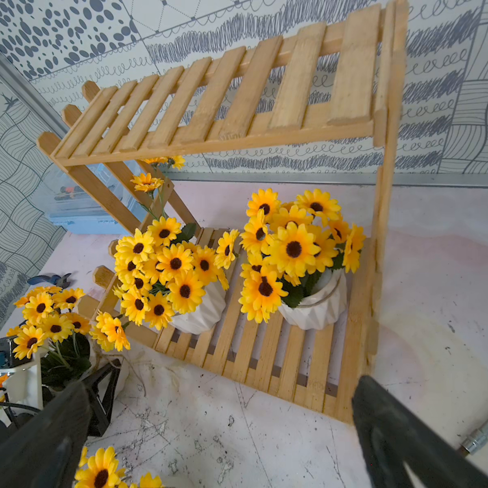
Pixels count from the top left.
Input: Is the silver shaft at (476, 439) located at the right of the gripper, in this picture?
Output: yep
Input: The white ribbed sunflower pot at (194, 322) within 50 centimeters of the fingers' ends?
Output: yep
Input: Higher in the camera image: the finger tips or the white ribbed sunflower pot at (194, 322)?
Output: the white ribbed sunflower pot at (194, 322)
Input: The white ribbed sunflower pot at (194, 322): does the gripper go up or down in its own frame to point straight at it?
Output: down
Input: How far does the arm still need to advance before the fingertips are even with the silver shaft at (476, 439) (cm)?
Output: 8.2
